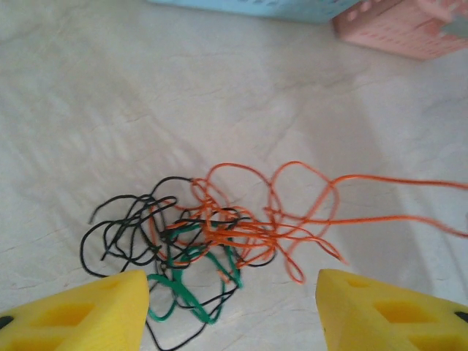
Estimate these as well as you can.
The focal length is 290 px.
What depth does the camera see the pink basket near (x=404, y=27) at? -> 0.285 m
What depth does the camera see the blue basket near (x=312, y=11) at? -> 0.261 m
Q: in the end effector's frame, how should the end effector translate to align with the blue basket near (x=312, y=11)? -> right by 0.076 m; up by 0.094 m
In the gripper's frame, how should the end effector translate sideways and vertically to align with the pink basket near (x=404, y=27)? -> right by 0.174 m; up by 0.082 m
